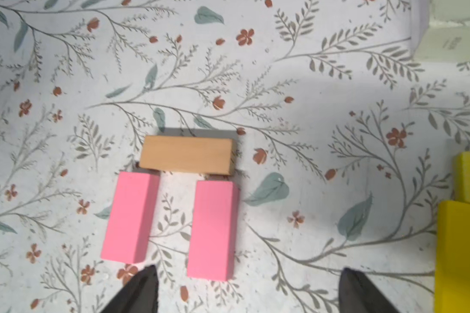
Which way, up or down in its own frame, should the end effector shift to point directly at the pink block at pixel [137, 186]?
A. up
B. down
B. down
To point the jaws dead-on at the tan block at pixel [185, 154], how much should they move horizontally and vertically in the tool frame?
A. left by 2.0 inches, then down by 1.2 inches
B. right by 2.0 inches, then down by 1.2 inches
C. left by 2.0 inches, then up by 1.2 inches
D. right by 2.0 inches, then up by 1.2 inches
A. left by 2.0 inches, then down by 1.2 inches
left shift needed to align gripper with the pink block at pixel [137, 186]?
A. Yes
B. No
A. Yes
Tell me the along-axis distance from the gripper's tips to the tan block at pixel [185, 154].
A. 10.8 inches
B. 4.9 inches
B. 4.9 inches
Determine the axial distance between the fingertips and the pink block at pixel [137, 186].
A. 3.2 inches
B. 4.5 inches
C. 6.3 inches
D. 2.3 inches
B. 4.5 inches
